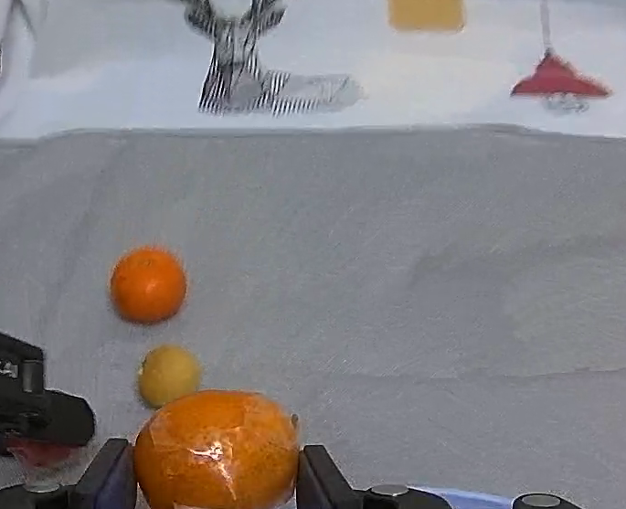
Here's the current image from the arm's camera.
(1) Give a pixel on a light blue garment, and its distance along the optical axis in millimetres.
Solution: no light blue garment visible
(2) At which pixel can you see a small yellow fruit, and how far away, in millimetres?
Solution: (x=169, y=374), 285 millimetres
